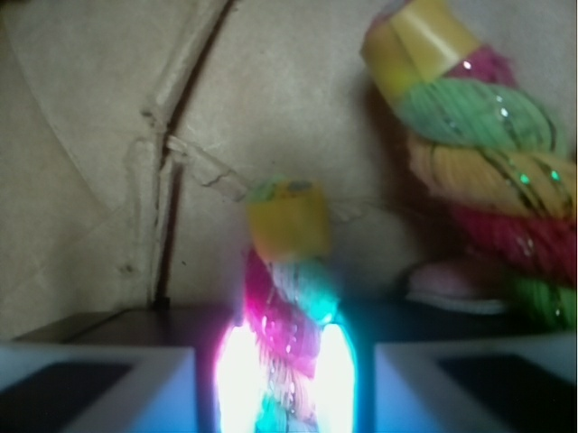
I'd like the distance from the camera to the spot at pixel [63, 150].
62 mm

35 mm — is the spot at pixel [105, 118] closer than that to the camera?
No

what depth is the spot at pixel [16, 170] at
64 mm

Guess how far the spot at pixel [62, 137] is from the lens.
62 mm

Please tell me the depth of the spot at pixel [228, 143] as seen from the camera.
60 mm

